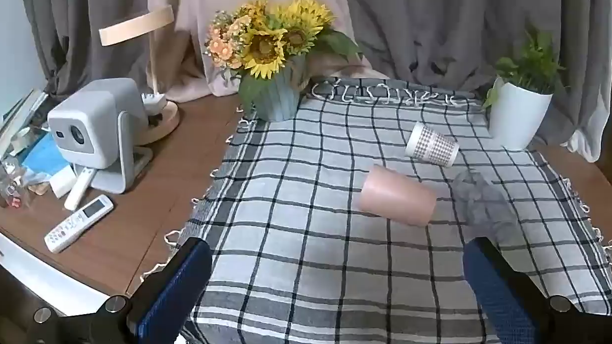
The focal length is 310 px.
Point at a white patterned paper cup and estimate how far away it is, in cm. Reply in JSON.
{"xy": [431, 145], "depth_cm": 54.3}
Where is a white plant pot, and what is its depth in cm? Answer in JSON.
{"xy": [519, 114], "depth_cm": 56.8}
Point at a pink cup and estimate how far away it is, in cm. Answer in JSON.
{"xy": [396, 196], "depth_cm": 42.6}
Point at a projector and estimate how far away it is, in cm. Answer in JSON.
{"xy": [97, 133], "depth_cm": 38.9}
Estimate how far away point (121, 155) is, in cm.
44.7
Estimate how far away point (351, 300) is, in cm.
34.6
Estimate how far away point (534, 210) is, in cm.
46.6
